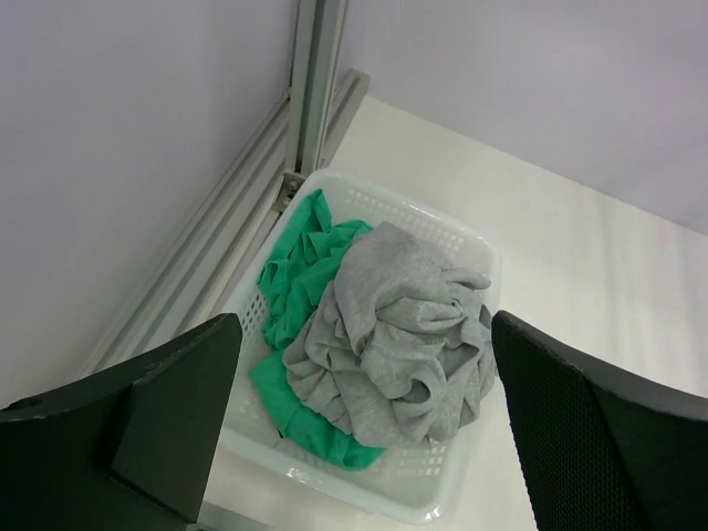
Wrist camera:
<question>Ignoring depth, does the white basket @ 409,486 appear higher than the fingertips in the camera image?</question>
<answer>Nope</answer>
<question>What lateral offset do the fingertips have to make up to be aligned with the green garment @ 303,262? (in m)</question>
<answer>0.070 m to the left</answer>
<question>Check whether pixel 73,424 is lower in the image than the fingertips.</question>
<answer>Yep</answer>
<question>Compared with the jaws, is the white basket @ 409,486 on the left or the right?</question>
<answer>Right</answer>
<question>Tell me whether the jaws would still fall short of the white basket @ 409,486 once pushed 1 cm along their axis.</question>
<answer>Yep</answer>
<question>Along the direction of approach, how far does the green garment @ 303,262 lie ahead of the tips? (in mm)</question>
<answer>250 mm</answer>
